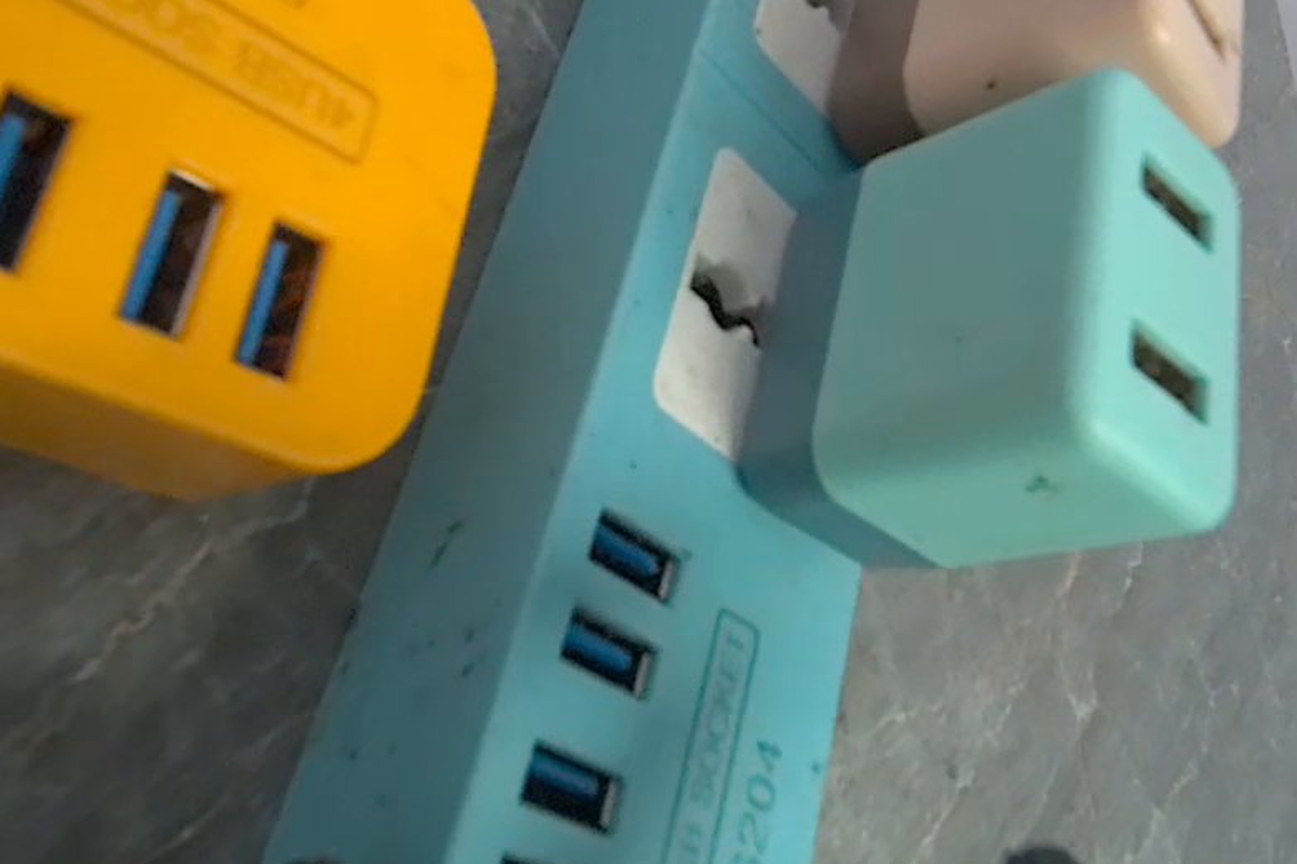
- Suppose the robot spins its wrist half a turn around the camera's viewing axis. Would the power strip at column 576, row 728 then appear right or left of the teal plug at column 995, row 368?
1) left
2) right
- 2
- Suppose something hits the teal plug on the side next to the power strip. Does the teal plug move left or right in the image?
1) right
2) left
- 1
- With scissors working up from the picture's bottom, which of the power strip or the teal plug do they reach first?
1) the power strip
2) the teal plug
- 1
